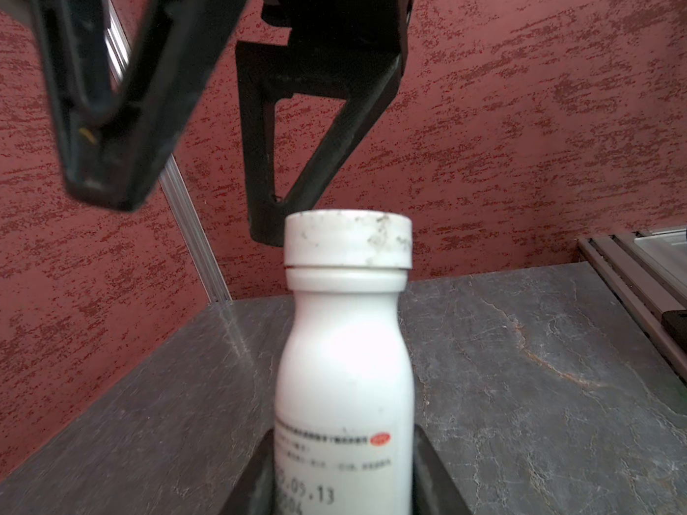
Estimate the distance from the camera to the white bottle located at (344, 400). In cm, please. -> 6.7 centimetres
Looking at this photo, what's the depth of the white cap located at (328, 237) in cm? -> 7.0 centimetres
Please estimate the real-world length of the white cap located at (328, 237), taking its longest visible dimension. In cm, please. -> 2.9 centimetres
